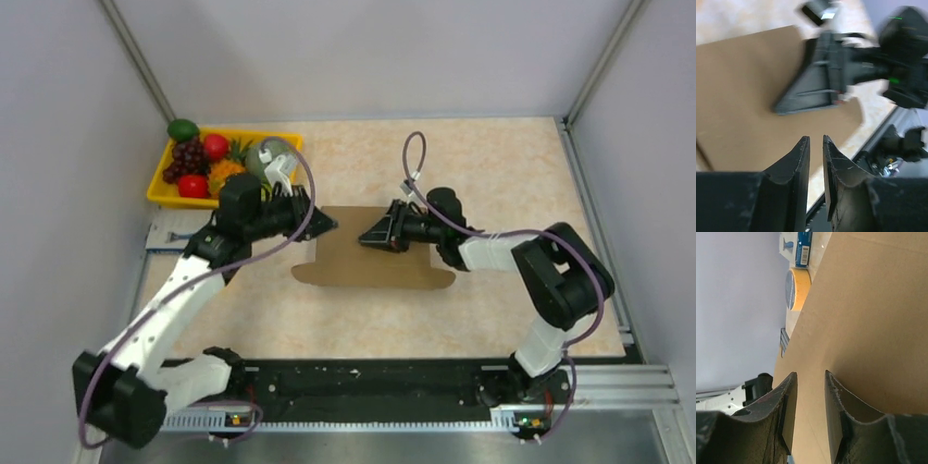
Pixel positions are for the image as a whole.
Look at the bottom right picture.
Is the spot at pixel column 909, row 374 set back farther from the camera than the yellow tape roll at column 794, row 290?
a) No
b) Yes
a
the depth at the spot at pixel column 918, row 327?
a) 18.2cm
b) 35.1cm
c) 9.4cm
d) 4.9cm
c
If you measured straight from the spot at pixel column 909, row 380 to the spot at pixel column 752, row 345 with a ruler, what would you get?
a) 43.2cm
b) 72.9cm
b
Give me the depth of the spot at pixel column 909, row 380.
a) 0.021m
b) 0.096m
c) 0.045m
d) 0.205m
b
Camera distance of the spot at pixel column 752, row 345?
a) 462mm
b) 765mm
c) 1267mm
b
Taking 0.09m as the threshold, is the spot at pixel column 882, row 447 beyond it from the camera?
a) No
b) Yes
a
